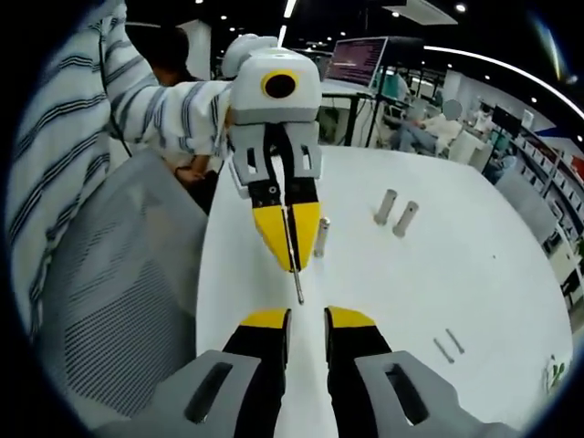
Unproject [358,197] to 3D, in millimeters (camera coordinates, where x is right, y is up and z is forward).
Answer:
(114, 51, 375)

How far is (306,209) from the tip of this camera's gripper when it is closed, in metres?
0.072

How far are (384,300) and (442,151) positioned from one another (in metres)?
2.350

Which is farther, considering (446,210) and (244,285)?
(446,210)

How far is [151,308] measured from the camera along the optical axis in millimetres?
161

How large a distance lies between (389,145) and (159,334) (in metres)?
2.559

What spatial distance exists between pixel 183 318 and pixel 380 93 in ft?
6.517

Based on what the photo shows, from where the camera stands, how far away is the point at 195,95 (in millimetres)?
180

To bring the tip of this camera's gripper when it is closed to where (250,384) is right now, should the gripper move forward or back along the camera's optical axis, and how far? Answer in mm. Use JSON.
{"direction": "back", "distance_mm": 80}

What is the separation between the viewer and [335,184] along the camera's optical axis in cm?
40.0

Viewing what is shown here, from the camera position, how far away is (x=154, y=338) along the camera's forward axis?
0.472ft

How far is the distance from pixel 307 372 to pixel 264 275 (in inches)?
5.20

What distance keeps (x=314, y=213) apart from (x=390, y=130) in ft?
9.164

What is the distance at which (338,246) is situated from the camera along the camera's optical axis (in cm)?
28.2

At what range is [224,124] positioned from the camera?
200mm

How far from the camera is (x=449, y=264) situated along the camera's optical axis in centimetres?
26.5

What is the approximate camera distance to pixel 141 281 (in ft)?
0.540

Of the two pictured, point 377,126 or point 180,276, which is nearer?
point 180,276

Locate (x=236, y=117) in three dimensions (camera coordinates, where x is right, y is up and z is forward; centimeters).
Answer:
(-5.4, 8.8, 13.7)

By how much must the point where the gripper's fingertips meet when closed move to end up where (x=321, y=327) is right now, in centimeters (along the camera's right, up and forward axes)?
(1.9, -5.5, 7.1)

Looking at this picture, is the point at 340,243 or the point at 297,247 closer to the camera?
the point at 297,247

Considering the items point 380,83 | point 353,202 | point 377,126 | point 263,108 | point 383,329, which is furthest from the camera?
point 377,126

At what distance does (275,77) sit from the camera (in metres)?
0.105

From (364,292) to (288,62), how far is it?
0.255m

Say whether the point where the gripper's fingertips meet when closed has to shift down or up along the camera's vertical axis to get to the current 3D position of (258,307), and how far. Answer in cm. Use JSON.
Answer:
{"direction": "down", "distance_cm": 3.6}

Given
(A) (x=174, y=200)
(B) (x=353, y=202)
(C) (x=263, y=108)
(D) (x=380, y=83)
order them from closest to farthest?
1. (C) (x=263, y=108)
2. (A) (x=174, y=200)
3. (B) (x=353, y=202)
4. (D) (x=380, y=83)

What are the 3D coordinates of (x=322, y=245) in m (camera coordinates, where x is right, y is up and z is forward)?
(0.028, -0.030, 0.252)
